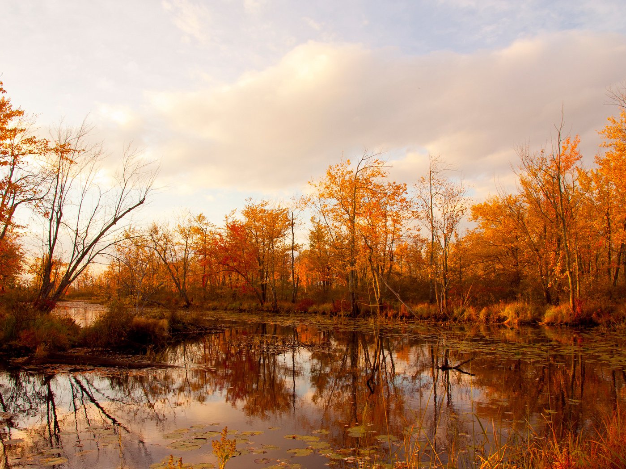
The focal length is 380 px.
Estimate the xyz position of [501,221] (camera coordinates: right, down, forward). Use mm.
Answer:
(13875, -963, 29012)

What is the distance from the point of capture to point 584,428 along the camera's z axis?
19.3ft

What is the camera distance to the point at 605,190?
25.3 m

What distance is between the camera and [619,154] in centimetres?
2303

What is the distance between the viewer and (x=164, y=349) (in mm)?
14014

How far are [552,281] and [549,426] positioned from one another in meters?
17.6

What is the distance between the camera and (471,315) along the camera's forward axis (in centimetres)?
2155

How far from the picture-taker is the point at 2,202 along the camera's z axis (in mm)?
12882

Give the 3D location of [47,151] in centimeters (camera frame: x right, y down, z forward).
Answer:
(-1142, -357, 1605)

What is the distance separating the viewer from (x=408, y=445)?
5.35m

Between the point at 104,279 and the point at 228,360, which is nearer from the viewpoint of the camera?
the point at 228,360

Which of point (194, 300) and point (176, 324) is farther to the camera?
point (194, 300)

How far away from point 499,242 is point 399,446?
27610mm

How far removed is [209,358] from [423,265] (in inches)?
897

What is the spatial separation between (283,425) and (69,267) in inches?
527

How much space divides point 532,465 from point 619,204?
25.3m

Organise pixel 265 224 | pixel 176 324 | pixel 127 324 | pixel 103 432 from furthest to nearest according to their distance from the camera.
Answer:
pixel 265 224 > pixel 176 324 > pixel 127 324 > pixel 103 432

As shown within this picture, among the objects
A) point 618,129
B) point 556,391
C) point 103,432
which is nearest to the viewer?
point 103,432

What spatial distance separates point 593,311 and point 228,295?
29127mm

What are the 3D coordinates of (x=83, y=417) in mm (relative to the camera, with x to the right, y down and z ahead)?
(-3987, 3187, 6510)

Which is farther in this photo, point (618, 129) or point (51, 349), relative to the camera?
point (618, 129)

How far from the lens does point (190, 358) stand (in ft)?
39.8

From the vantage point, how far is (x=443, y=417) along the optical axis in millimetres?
6553
